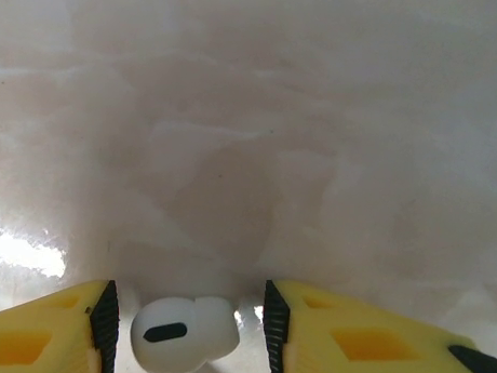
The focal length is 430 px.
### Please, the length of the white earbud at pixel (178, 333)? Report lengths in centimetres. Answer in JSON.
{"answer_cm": 2.2}

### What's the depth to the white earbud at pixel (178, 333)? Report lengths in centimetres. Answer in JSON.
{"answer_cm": 8.3}

